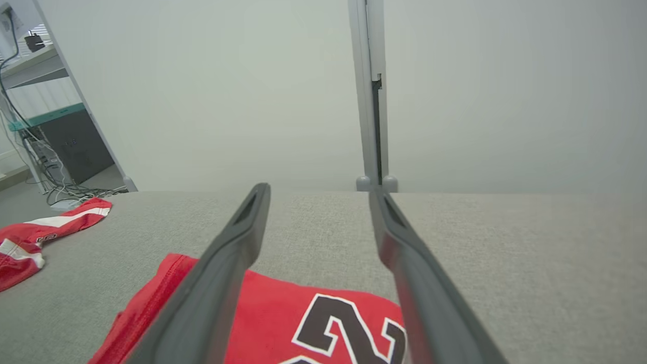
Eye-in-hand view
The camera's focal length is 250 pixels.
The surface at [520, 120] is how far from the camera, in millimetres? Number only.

515

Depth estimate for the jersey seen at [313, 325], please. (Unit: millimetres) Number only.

179

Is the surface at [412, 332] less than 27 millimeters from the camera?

No.

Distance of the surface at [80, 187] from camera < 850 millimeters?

No.

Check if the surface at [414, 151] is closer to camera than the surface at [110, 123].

Yes.

